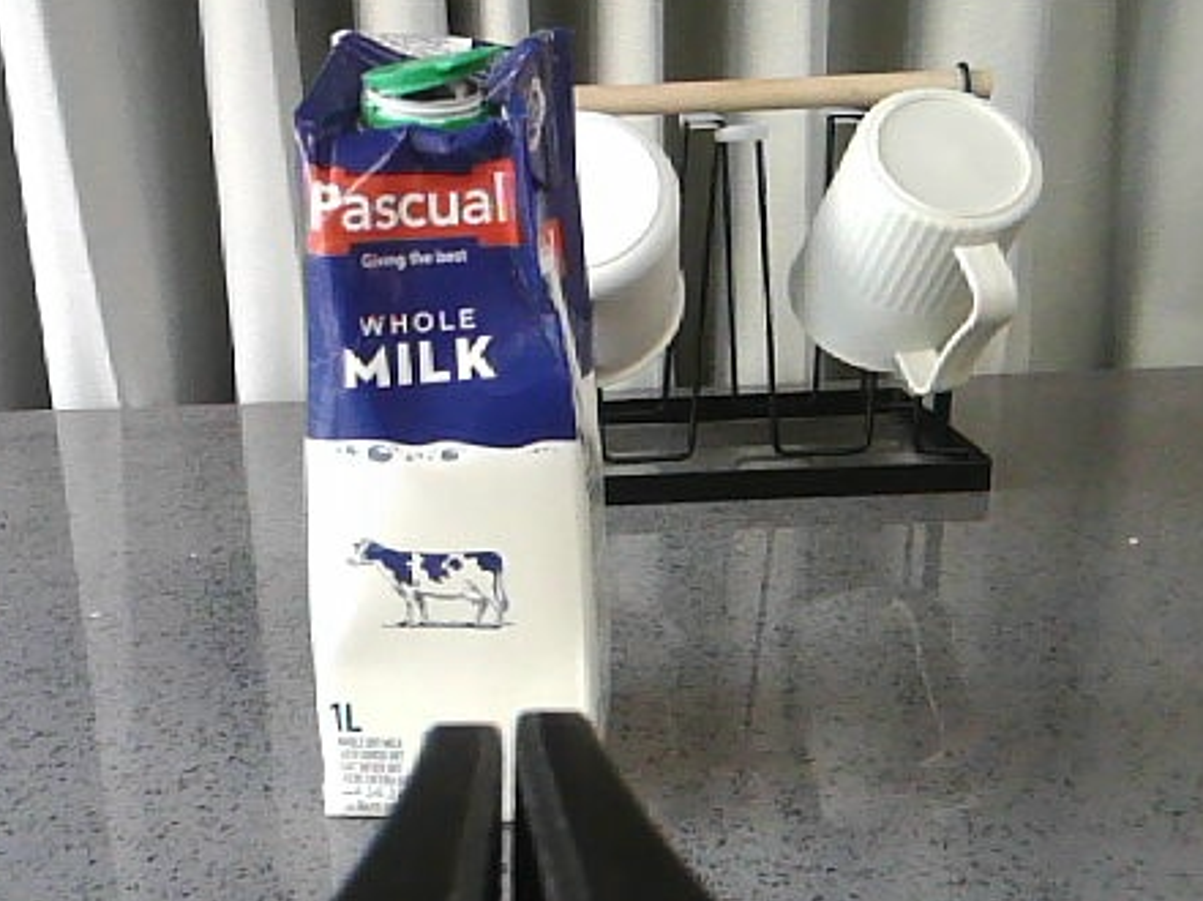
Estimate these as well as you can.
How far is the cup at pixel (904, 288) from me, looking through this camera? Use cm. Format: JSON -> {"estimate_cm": 54.1}
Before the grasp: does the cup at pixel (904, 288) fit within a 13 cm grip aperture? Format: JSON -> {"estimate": true}
